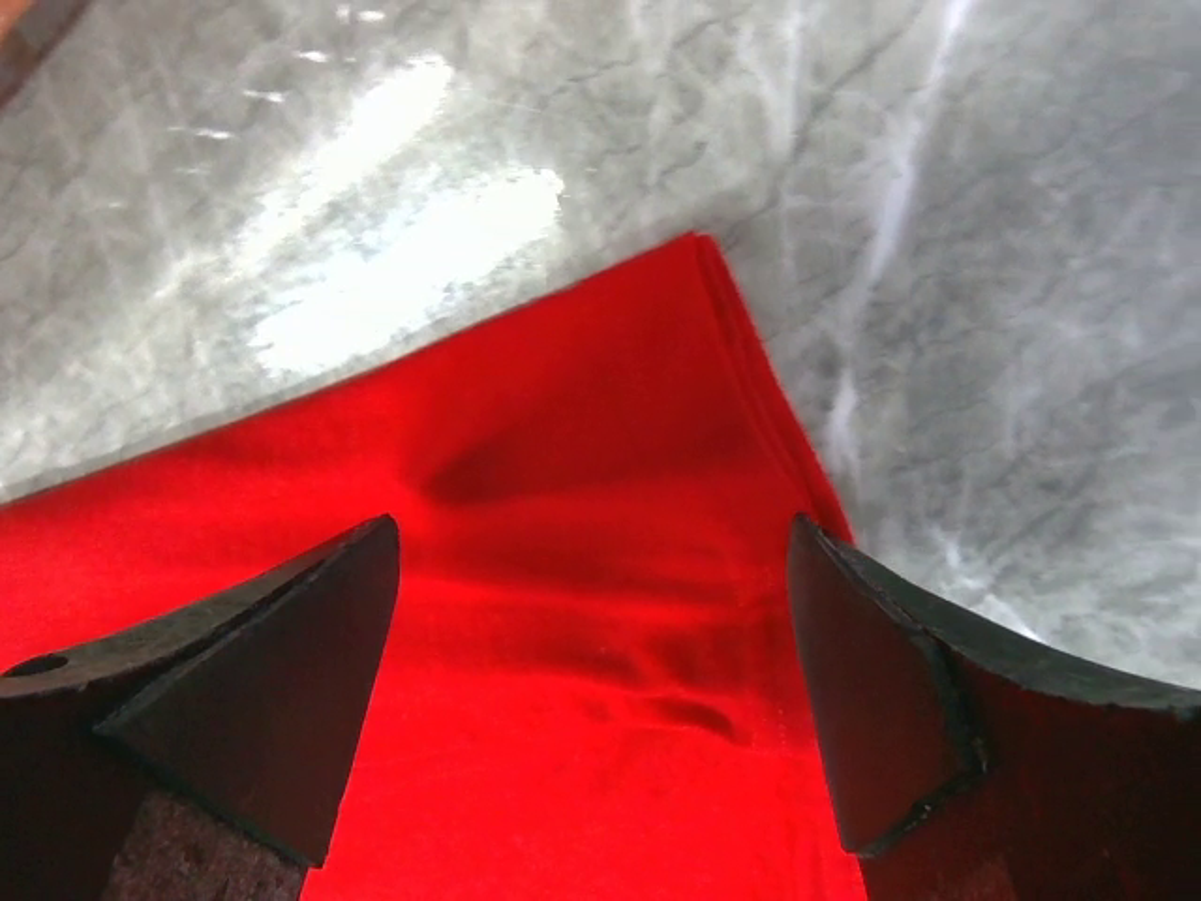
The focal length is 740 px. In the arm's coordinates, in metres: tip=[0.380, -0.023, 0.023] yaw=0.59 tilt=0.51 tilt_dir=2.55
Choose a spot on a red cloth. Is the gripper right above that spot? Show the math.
Red cloth: at (593, 468)
Where the gripper would land: (598, 518)
Offset right in the picture ~ -0.001 m
Offset up in the picture ~ 0.011 m
Picture right, in the arm's axes = (cos(yaw), sin(yaw)) = (cos(0.59), sin(0.59)) = (0.831, 0.556)
Picture up, in the arm's axes = (-sin(yaw), cos(yaw)) = (-0.556, 0.831)
Move = offset right * picture right + offset up * picture up = -0.001 * (0.831, 0.556) + 0.011 * (-0.556, 0.831) = (-0.007, 0.009) m
Target = tip + move = (0.380, -0.023) + (-0.007, 0.009) = (0.373, -0.014) m
Distance to move = sqrt((-0.007)**2 + 0.009**2) = 0.011 m
Lined up (within 0.02 m)? 0.011 < 0.02, so yes
